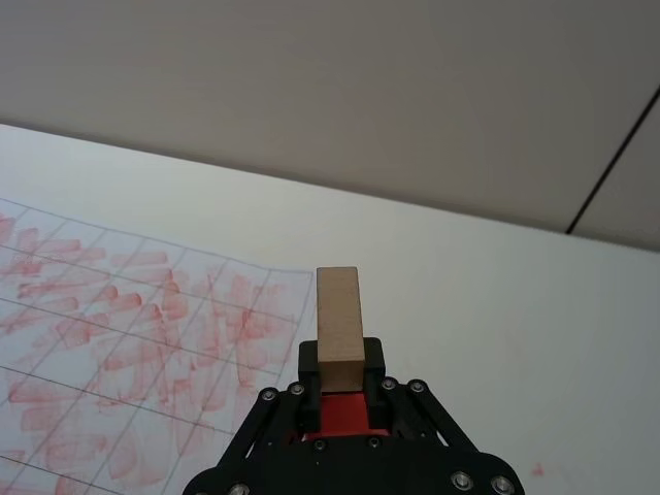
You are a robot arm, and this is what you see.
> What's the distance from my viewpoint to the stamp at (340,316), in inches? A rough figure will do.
7 in
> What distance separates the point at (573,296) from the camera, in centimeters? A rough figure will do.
31 cm
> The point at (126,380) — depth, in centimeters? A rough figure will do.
23 cm
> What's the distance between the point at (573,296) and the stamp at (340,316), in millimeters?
234 mm
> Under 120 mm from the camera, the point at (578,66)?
no
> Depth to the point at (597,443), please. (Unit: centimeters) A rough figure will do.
24 cm
